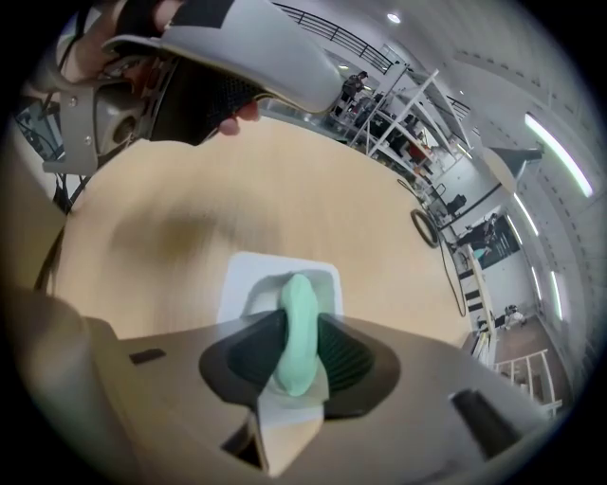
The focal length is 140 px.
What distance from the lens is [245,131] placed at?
1.022 ft

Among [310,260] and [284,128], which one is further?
[284,128]

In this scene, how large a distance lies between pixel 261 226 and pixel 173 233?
0.116 m

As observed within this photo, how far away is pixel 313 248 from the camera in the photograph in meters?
0.208

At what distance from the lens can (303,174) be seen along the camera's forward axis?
11.58 inches

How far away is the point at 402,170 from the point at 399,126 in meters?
1.513

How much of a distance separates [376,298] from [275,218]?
20.3cm

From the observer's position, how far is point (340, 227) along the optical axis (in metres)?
0.253

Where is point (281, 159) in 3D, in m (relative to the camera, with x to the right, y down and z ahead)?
(-0.048, -0.184, 0.294)

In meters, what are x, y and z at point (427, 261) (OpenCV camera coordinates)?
(0.353, 0.058, 0.328)

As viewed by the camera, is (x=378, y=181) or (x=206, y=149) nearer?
(x=206, y=149)

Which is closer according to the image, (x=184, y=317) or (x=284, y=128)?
(x=184, y=317)

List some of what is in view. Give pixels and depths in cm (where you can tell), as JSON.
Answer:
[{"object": "white dish", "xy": [237, 278]}, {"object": "counter", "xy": [284, 188], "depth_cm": 24.9}]

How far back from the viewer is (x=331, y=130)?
7.459ft

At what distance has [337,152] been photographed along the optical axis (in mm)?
432

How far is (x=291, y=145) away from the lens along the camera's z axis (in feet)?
1.139

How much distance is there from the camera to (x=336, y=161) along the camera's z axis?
390 mm

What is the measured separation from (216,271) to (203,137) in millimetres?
140
